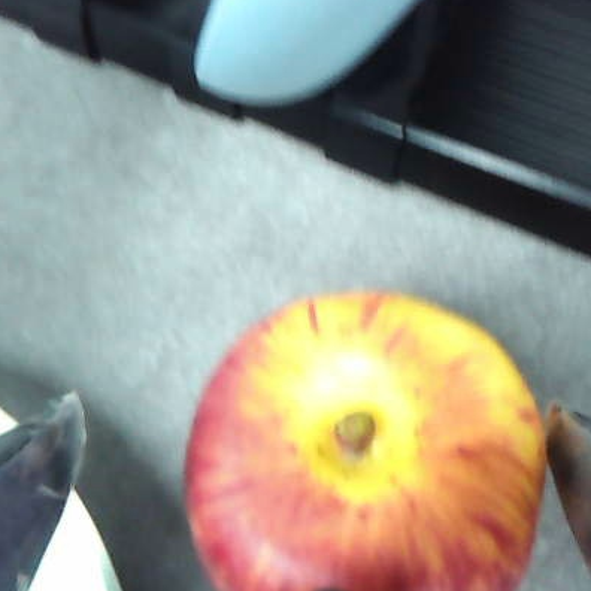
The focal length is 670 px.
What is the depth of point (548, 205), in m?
0.185
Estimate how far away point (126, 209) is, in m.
0.207
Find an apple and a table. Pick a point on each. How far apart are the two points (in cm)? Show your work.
Apple: pixel (366, 463), depth ≈ 11.3 cm
Table: pixel (54, 233), depth ≈ 20.5 cm
Difference across the image ≈ 9.9 cm
Depth difference = 20.5 − 11.3 = 9.2 cm
Straight-line distance = √(difference across the image² + depth difference²) = √(9.9² + 9.2²) = 13.5 cm
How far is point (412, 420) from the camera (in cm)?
11.4
